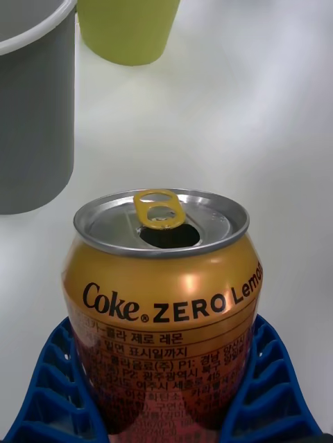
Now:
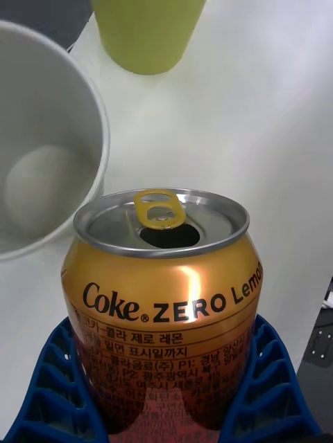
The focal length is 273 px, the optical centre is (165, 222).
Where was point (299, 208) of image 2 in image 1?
[296, 193]
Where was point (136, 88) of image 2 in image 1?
[115, 75]
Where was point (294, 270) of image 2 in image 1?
[304, 259]
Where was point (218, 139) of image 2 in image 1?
[203, 124]
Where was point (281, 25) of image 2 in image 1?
[250, 43]
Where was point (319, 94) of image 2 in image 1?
[295, 95]
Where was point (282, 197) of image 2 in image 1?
[277, 181]
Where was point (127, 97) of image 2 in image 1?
[105, 81]
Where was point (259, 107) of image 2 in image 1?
[240, 100]
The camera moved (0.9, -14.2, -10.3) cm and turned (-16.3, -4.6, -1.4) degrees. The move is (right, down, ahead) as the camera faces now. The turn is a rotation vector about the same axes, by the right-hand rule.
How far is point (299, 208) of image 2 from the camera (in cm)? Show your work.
Same point in image 1: (296, 193)
Lens distortion: small
Without the rotation = (296, 193) rotated by (16.3, 4.6, 1.4) degrees = (337, 110)
Parallax in y = 110 − 208 = -98 px
Pixels from centre = 110 − 222 = -112 px
Depth = (focal length × move down − pixels from centre × move ahead) ÷ parallax = (273 × (-14.2) − (-112) × (-10.3)) ÷ (-98) = (-3876.6 − 1153.6) ÷ (-98) = -5030.2 ÷ (-98) = 51.3 cm
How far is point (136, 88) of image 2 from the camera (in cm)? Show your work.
Same point in image 1: (115, 75)
Lens distortion: small
Without the rotation = (115, 75) rotated by (16.3, 4.6, 1.4) degrees = (134, -46)
Parallax in y = -46 − 88 = -134 px
Pixels from centre = -46 − 222 = -268 px
Depth = (focal length × move down − pixels from centre × move ahead) ÷ parallax = (273 × (-14.2) − (-268) × (-10.3)) ÷ (-134) = (-3876.6 − 2760.4) ÷ (-134) = -6637 ÷ (-134) = 49.5 cm
